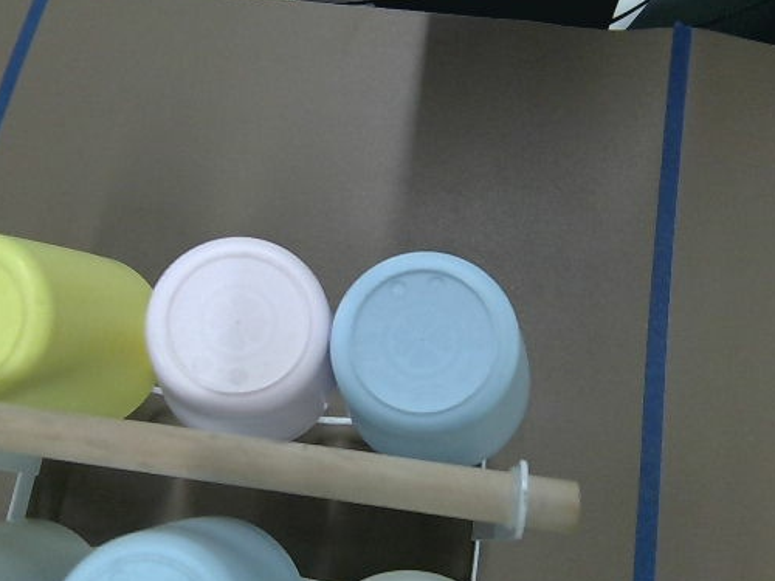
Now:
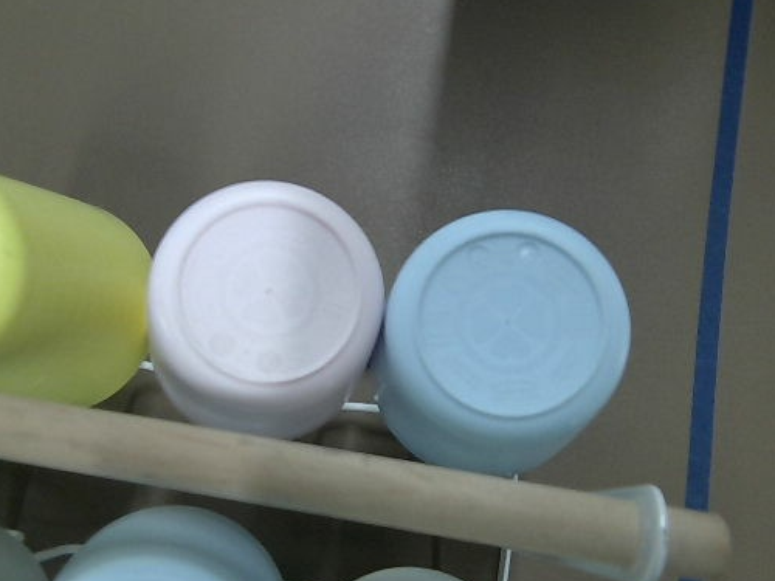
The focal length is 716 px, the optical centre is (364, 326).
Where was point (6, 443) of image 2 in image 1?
[41, 443]
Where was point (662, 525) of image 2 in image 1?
[523, 488]
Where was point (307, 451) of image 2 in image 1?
[261, 442]
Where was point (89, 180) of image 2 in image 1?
[111, 233]
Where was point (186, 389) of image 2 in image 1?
[176, 401]
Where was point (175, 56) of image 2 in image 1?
[183, 123]
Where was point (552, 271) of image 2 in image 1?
[456, 298]
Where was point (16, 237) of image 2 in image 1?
[45, 289]
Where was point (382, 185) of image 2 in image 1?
[362, 226]
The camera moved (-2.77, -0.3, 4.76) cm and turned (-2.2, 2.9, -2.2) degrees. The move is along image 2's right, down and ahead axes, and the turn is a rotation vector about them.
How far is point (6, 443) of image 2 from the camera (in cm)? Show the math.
In image 1: (41, 443)
Lens distortion: small
Corrected for the turn = (41, 443) rotated by (2.2, -2.9, 2.2) degrees = (-6, 404)
Parallax in y = 404 - 443 = -39 px
Pixels from centre = 404 - 326 = 78 px
Depth = (focal length * move down - pixels from centre * move ahead) / parallax = (716 * (-0.3) - 78 * 4.76) / (-39) = (-214.8 - 371.28) / (-39) = -586.08 / (-39) = 15.0 cm
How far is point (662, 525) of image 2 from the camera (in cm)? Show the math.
In image 1: (523, 488)
Lens distortion: small
Corrected for the turn = (523, 488) rotated by (2.2, -2.9, 2.2) degrees = (479, 463)
Parallax in x = 479 - 662 = -183 px
Pixels from centre = 479 - 364 = 115 px
Depth = (focal length * move right - pixels from centre * move ahead) / parallax = (716 * (-2.77) - 115 * 4.76) / (-183) = (-1983.32 - 547.4) / (-183) = -2530.72 / (-183) = 13.8 cm
